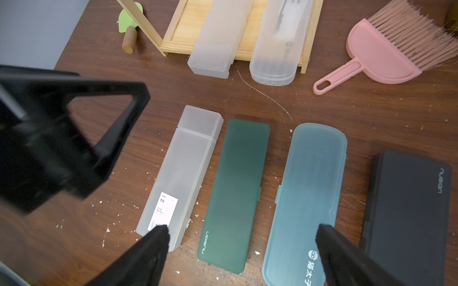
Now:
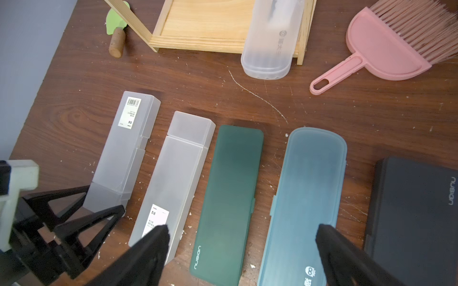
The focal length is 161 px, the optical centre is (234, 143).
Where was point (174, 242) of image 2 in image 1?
[180, 231]
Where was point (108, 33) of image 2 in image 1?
[120, 31]
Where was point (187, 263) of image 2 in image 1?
[193, 250]
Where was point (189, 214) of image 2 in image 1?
[196, 203]
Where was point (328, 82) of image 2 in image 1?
[329, 83]
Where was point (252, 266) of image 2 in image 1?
[256, 252]
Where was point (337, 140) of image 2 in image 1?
[338, 135]
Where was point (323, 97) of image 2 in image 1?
[325, 97]
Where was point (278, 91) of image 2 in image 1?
[283, 90]
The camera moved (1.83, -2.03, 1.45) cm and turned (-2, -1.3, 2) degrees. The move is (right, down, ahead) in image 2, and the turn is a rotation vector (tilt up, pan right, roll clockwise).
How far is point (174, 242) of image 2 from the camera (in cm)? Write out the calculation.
In image 1: (180, 231)
Lens distortion: small, but non-square pixels can throw off triangulation
Estimated depth ~ 24.3 cm
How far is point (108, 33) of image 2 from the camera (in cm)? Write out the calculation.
In image 1: (120, 31)
Lens distortion: small, but non-square pixels can throw off triangulation
Estimated depth ~ 42.6 cm
